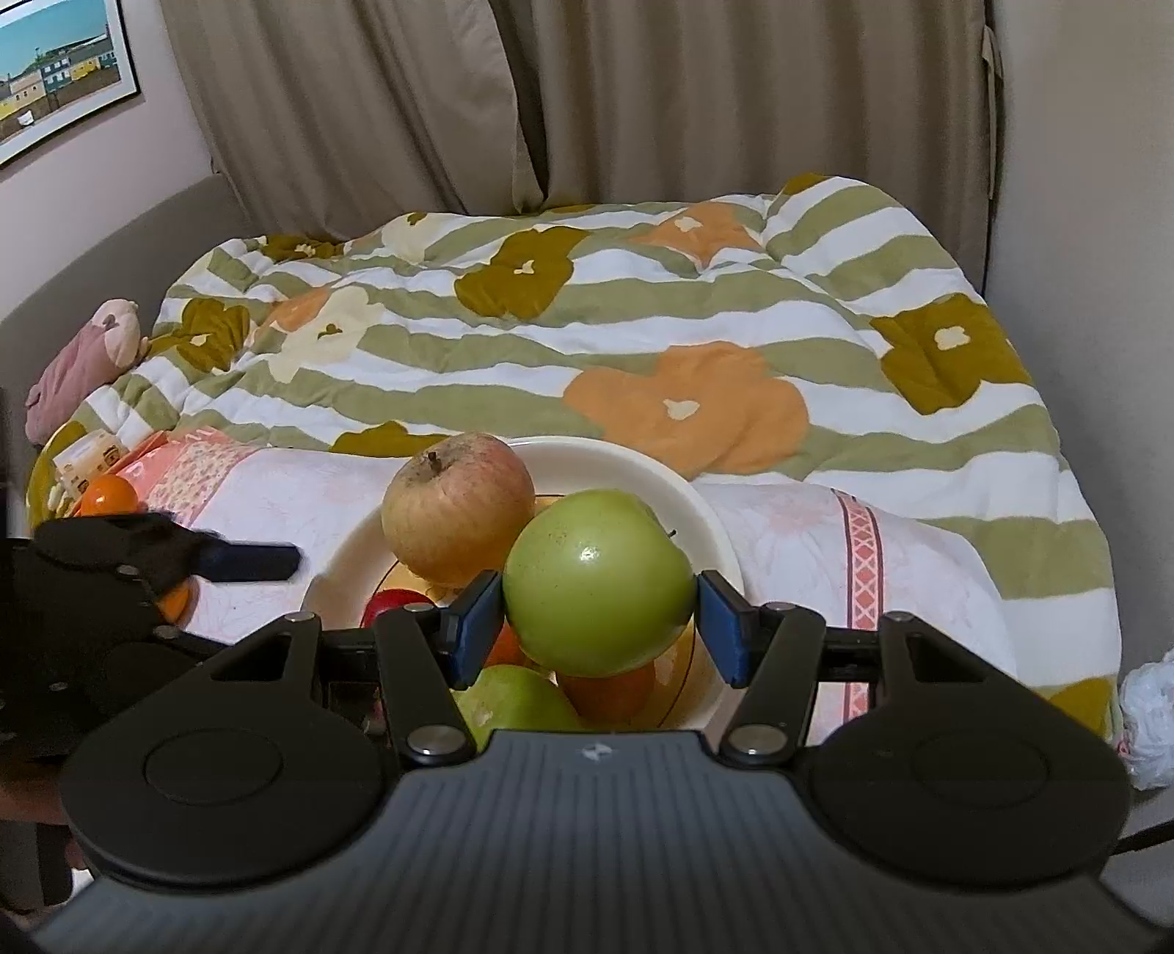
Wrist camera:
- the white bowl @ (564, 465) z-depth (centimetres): 29.0
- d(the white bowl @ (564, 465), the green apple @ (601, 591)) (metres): 0.171
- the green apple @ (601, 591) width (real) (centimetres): 4.6
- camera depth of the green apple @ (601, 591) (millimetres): 122
